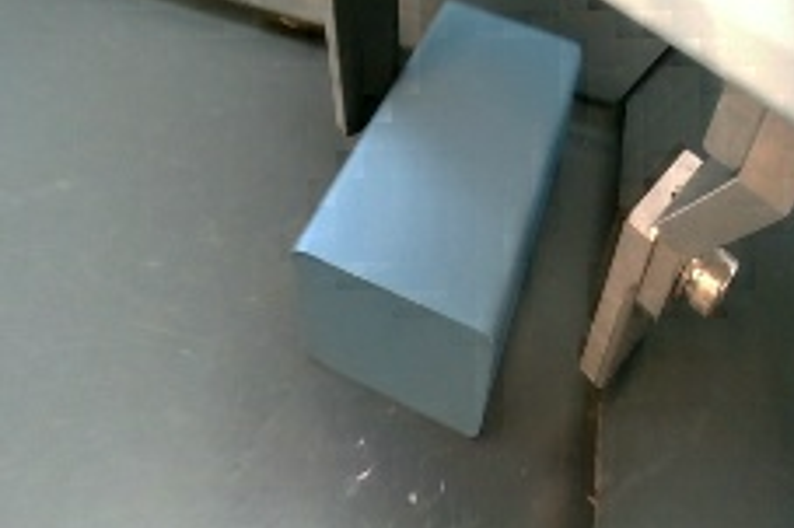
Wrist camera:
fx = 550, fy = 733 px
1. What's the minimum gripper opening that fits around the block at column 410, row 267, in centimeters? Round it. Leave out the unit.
5
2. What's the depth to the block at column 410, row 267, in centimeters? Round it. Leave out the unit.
12
